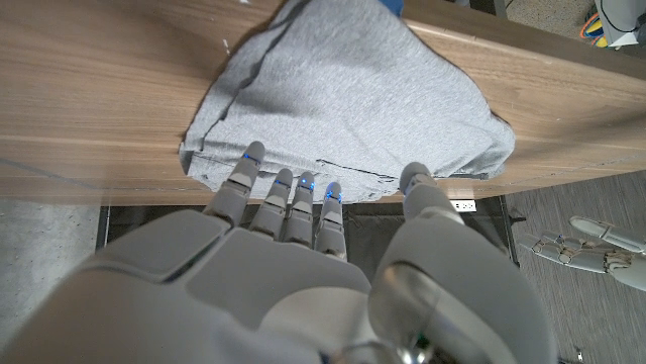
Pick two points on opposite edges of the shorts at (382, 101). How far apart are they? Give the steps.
Actual size ≈ 25.7 cm
Edge pixels: (203, 101), (486, 101)
Apparent size = 486 - 203 = 283 px
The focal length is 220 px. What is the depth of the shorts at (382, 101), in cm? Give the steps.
Depth = focal length * actual size / apparent size = 220 * 25.7 / 283 = 20.0 cm
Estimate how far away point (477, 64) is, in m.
0.171
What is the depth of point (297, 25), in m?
0.126
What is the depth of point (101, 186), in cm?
46.1
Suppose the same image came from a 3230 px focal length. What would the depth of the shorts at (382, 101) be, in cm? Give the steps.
Depth = focal length * actual size / apparent size = 3230 * 25.7 / 283 = 293.3 cm
